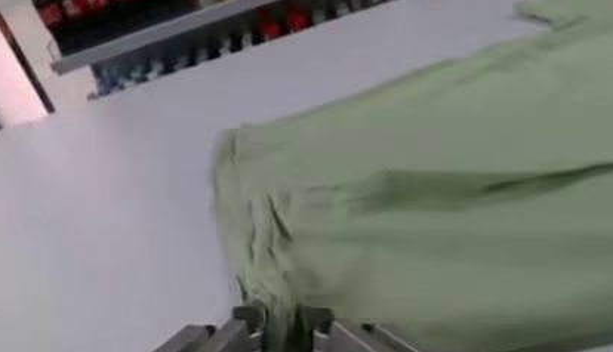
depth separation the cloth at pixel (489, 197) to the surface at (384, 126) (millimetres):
102
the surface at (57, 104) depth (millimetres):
1894
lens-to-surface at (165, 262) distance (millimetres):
355
